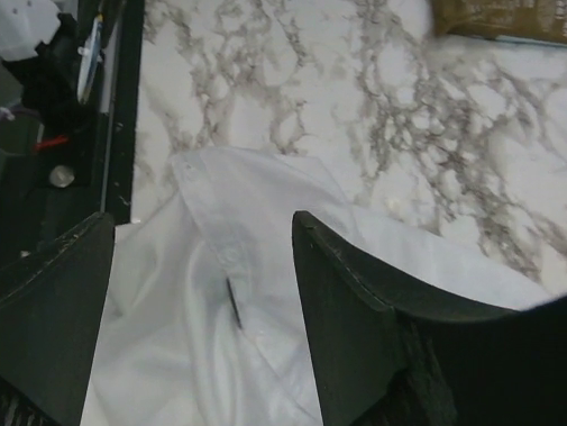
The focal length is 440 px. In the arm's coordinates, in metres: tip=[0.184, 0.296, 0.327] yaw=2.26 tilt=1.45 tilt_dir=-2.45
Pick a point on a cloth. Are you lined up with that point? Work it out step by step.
Cloth: at (177, 366)
Where the gripper would land if lowered straight down: (218, 354)
Gap right in the picture ~ -0.035 m
Gap up in the picture ~ -0.005 m
Picture right, in the arm's axes = (cos(yaw), sin(yaw)) = (cos(2.26), sin(2.26)) = (-0.636, 0.772)
Picture up, in the arm's axes = (-sin(yaw), cos(yaw)) = (-0.772, -0.636)
Move = gap right * picture right + gap up * picture up = -0.035 * (-0.636, 0.772) + (-0.005) * (-0.772, -0.636) = (0.026, -0.024) m
Goal = tip + move = (0.184, 0.296) + (0.026, -0.024) = (0.210, 0.272) m
Distance to move = sqrt(0.026**2 + (-0.024)**2) = 0.035 m
Lined up (within 0.02 m)? 0.035 >= 0.02, so no
